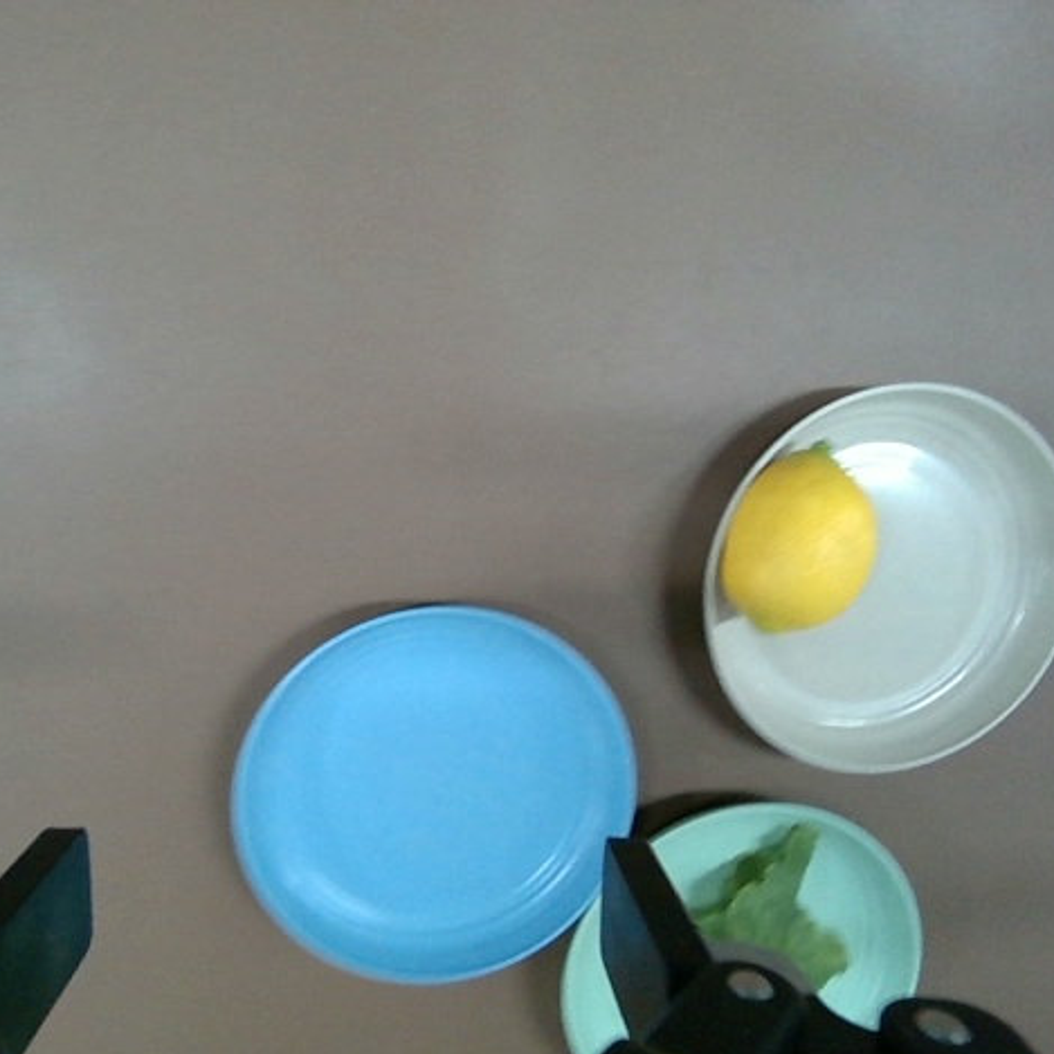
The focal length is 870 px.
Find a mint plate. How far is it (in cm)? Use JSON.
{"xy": [877, 866], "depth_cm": 45.7}
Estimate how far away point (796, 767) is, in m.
0.47
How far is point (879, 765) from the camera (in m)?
0.44
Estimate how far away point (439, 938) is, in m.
0.45
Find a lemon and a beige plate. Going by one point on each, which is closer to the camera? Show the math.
Lemon: at (798, 540), depth ≈ 38.2 cm
Beige plate: at (969, 664), depth ≈ 45.2 cm
Depths: 38.2 < 45.2
Closer to the camera: lemon
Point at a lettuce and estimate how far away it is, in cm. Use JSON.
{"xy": [767, 902], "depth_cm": 45.6}
